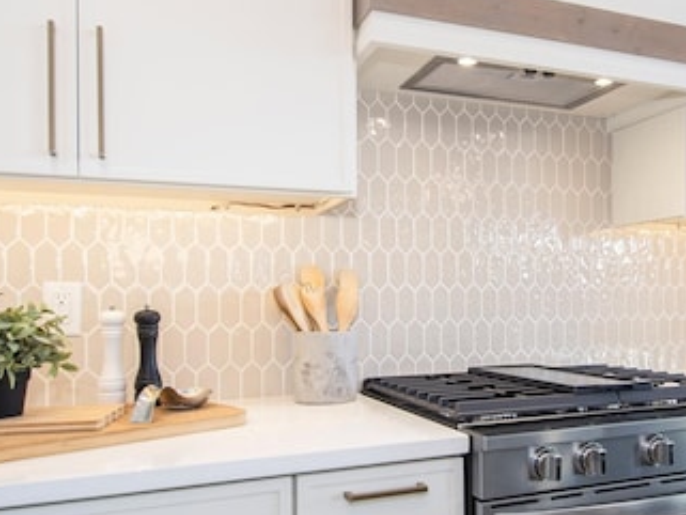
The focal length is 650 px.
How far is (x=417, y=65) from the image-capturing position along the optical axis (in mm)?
1617

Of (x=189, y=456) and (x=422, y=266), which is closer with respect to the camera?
(x=189, y=456)

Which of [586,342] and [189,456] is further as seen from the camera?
[586,342]

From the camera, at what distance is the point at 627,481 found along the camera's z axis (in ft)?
4.13

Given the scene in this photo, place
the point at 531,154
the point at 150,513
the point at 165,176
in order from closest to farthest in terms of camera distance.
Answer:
1. the point at 150,513
2. the point at 165,176
3. the point at 531,154

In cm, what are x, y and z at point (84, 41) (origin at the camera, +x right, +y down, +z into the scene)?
(-49, -41, 134)

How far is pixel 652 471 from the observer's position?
1.28 metres

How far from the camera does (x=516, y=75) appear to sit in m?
1.70

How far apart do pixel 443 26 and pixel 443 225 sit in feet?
2.03

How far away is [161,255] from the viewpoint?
168cm

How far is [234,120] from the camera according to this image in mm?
1412

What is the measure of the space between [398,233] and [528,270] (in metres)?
0.45

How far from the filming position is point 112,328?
1540 mm

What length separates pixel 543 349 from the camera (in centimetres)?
199

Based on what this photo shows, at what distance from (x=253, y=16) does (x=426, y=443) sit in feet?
3.14

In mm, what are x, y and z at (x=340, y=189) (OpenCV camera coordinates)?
(2, -151, 1475)

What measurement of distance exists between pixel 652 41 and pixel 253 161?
1.06 meters

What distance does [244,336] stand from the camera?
1.73 metres

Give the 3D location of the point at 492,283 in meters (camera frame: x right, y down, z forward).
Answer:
(0.47, 0.08, 1.95)

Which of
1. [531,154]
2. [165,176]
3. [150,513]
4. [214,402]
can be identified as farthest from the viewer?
[531,154]

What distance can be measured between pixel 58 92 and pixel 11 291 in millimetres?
513

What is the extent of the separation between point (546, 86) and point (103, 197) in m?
1.19
